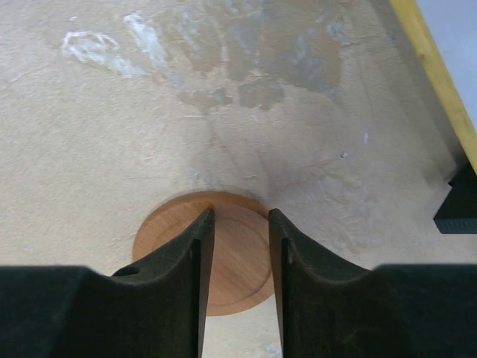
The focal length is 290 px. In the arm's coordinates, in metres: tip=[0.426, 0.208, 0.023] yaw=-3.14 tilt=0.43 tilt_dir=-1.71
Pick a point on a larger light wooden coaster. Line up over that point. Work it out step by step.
Larger light wooden coaster: pixel (241, 279)
Spot straight below the gripper: (240, 208)
Offset right in the image ≈ 0.000 m
Offset up in the image ≈ -0.052 m
Image right, in the arm's axes = (cos(yaw), sin(yaw)) = (cos(-3.14), sin(-3.14)) = (-1.000, -0.002)
Image up, in the arm's axes = (-sin(yaw), cos(yaw)) = (0.002, -1.000)
Move = offset right × image right + offset up × image up = 0.000 × (-1.000, -0.002) + (-0.052) × (0.002, -1.000) = (0.000, 0.052) m
Goal = tip + move = (0.426, 0.208) + (0.000, 0.052) = (0.426, 0.260) m
Distance to move = √(0.000² + 0.052²) = 0.052 m
Lined up to begin with (within 0.02 m)? 0.052 ≥ 0.02, so no
